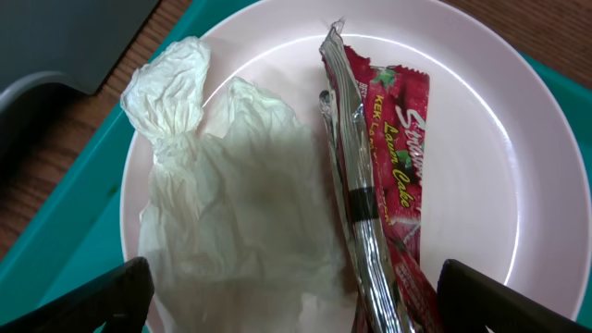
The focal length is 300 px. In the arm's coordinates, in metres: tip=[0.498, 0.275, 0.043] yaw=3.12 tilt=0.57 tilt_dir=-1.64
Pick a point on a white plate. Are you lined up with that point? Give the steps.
White plate: pixel (506, 217)
Going straight down, the gripper lands at: (291, 260)
Gap right in the picture ≈ 0.091 m
Gap up in the picture ≈ 0.017 m
Picture right, in the arm's axes = (cos(yaw), sin(yaw)) = (cos(3.12), sin(3.12)) = (-1.000, 0.022)
Picture up, in the arm's axes = (-sin(yaw), cos(yaw)) = (-0.022, -1.000)
Move = gap right × picture right + gap up × picture up = 0.091 × (-1.000, 0.022) + 0.017 × (-0.022, -1.000) = (-0.091, -0.015) m
Goal = tip + move = (0.498, 0.275) + (-0.091, -0.015) = (0.407, 0.260) m
Length of the move = √((-0.091)² + (-0.015)²) = 0.092 m
Lined up (within 0.02 m)? 0.092 ≥ 0.02, so no
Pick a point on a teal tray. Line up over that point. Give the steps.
Teal tray: pixel (67, 249)
Going straight down, the gripper lands at: (291, 260)
Gap right in the picture ≈ -0.101 m
Gap up in the picture ≈ 0.002 m
Picture right, in the arm's axes = (cos(yaw), sin(yaw)) = (cos(3.12), sin(3.12)) = (-1.000, 0.022)
Picture up, in the arm's axes = (-sin(yaw), cos(yaw)) = (-0.022, -1.000)
Move = gap right × picture right + gap up × picture up = -0.101 × (-1.000, 0.022) + 0.002 × (-0.022, -1.000) = (0.101, -0.004) m
Goal = tip + move = (0.498, 0.275) + (0.101, -0.004) = (0.599, 0.271) m
Length of the move = √(0.101² + (-0.004)²) = 0.101 m
Lined up before moving (within 0.02 m)? 0.101 ≥ 0.02, so no
